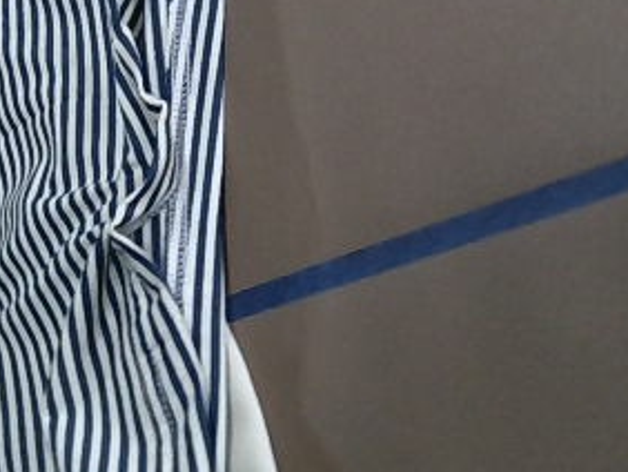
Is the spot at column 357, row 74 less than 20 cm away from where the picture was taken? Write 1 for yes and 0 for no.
0

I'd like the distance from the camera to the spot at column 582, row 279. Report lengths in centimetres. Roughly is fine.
About 30 cm

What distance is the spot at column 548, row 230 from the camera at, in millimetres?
About 304 mm

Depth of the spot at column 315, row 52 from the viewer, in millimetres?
About 362 mm

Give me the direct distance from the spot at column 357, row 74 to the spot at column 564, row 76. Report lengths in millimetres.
About 68 mm

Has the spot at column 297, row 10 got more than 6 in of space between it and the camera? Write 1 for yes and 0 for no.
1

